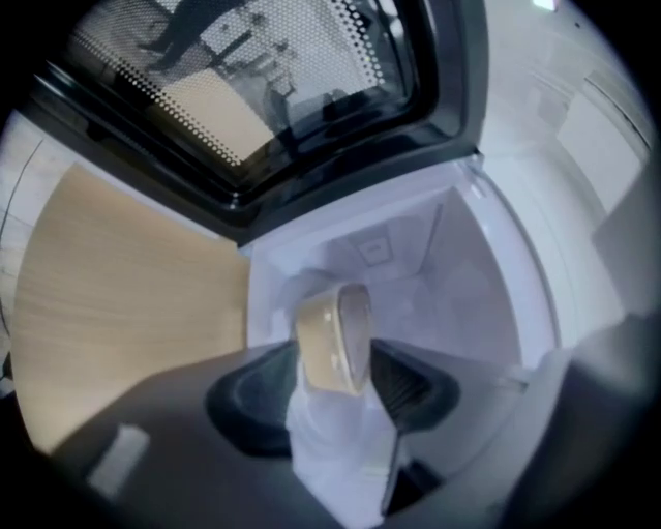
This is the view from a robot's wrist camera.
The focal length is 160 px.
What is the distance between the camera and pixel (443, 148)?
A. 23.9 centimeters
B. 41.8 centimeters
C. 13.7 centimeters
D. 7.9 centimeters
D
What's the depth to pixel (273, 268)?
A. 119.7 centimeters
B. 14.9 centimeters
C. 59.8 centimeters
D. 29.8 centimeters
B
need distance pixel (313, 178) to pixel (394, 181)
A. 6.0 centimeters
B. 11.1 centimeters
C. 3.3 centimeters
A
